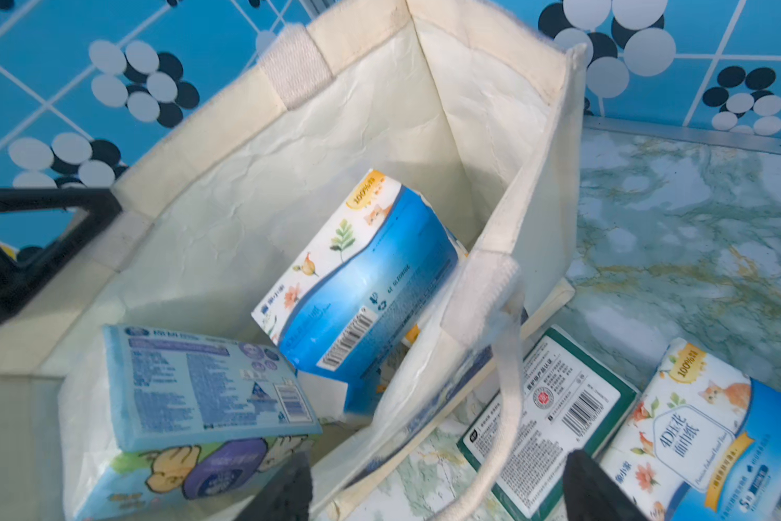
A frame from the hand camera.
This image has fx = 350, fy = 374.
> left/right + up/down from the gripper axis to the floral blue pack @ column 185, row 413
154 mm left / 83 mm down
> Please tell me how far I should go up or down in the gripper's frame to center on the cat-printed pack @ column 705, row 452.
129 mm down
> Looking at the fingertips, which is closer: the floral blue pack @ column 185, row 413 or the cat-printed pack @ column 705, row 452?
the floral blue pack
